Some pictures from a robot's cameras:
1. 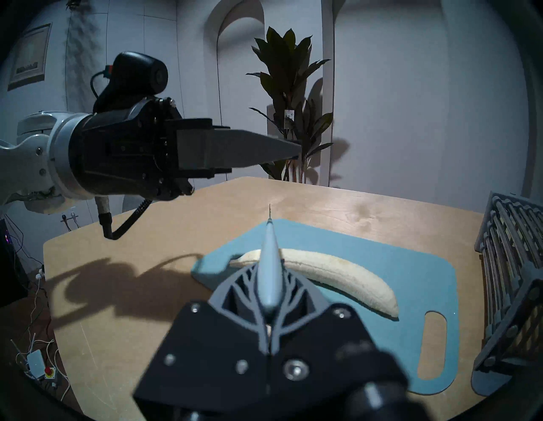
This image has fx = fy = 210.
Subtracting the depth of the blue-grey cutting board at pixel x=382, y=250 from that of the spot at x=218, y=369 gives -21.3cm.
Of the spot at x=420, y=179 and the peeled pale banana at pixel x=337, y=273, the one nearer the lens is the peeled pale banana at pixel x=337, y=273.
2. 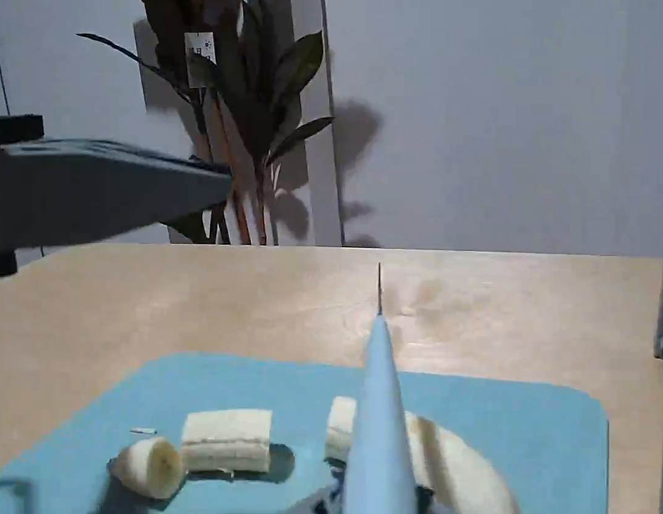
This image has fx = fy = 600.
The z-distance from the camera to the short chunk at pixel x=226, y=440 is 25.6cm.
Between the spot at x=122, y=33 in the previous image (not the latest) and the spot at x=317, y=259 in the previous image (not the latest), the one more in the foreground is the spot at x=317, y=259 in the previous image (not the latest).
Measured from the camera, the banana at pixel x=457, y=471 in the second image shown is 20.4cm away.
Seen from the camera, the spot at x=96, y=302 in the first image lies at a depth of 19.3cm.
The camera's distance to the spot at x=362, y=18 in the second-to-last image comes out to 116.8cm.
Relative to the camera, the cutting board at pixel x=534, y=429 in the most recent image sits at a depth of 27.3cm.
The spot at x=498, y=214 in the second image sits 165.4cm from the camera.
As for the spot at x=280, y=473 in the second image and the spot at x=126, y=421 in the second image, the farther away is the spot at x=126, y=421 in the second image.
